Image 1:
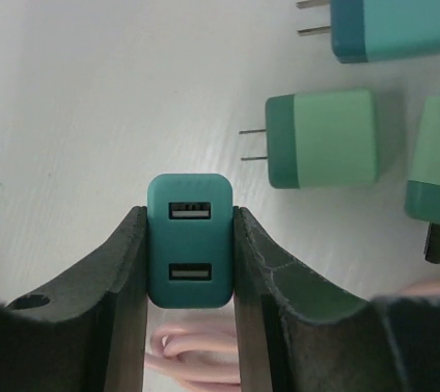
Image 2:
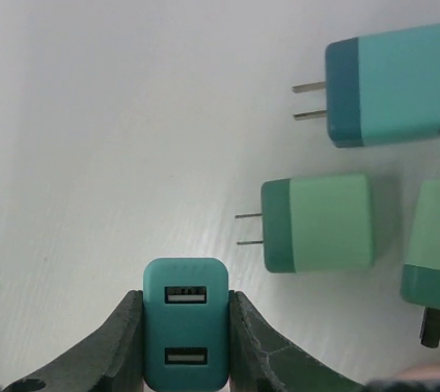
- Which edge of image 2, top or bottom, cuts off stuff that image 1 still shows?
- Bottom
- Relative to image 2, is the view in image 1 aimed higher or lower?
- Lower
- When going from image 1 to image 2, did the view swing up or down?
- Up
